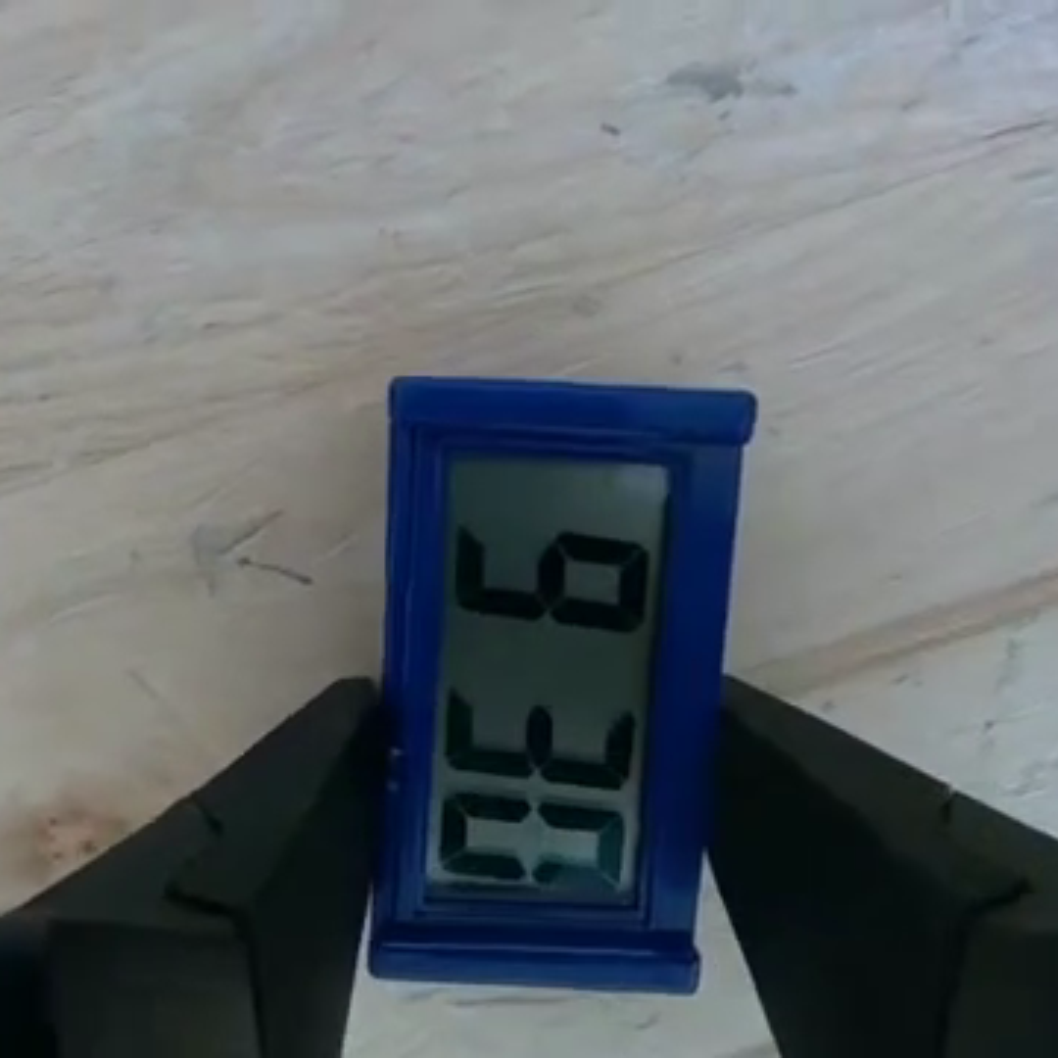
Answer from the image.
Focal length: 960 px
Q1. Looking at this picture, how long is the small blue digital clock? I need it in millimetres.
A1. Estimated 59 mm.

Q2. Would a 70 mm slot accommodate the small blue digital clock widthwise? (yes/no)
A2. Yes

